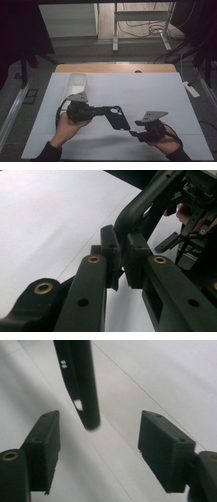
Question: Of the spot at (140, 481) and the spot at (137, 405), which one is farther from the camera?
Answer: the spot at (137, 405)

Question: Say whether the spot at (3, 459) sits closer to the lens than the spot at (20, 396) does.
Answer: yes

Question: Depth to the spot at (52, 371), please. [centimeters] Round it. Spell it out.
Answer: twenty-four centimetres

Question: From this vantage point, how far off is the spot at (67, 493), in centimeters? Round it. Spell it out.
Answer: seventeen centimetres

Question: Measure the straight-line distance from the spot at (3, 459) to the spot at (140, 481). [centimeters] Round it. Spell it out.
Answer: fourteen centimetres

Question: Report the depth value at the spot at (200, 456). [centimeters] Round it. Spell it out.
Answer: seven centimetres

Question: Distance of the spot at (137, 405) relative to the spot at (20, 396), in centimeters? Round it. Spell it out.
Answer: fifteen centimetres

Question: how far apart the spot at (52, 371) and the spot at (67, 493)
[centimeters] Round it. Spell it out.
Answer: sixteen centimetres

